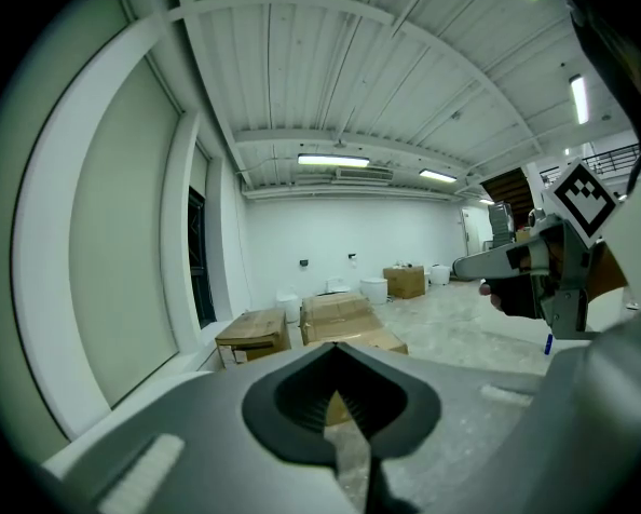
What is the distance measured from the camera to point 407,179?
363.3 centimetres

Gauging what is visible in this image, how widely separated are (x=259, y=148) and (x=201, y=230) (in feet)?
5.01

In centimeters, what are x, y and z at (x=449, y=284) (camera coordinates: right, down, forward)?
(338.7, 69.7, 357.1)

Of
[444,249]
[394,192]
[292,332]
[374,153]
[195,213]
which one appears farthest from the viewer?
[444,249]

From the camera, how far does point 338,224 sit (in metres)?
3.63

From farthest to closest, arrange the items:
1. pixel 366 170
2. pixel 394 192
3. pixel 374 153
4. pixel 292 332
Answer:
1. pixel 394 192
2. pixel 366 170
3. pixel 374 153
4. pixel 292 332

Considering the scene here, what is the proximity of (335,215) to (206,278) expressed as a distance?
2775 mm

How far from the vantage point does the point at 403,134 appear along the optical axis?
2.13 metres

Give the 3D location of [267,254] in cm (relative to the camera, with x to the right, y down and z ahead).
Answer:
(-107.4, -5.8, 325.5)

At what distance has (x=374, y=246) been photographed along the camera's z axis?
3776 millimetres

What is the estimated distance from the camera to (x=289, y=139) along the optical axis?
1.96 m

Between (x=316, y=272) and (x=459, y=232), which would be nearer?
(x=316, y=272)

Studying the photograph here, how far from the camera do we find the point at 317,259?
11.404 ft

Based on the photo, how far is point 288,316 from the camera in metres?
2.72

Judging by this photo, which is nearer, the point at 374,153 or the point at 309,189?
the point at 374,153

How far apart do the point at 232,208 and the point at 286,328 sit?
1924 mm

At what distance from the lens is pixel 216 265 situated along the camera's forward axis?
180.8 cm

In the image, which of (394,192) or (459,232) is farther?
(459,232)

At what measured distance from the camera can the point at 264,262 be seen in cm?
322.9

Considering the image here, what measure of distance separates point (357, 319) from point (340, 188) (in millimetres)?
2833

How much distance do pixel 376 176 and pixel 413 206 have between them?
184.4 centimetres

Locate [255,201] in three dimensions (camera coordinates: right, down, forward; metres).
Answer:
(-1.378, -1.174, 3.307)

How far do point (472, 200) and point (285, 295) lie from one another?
23.624 ft
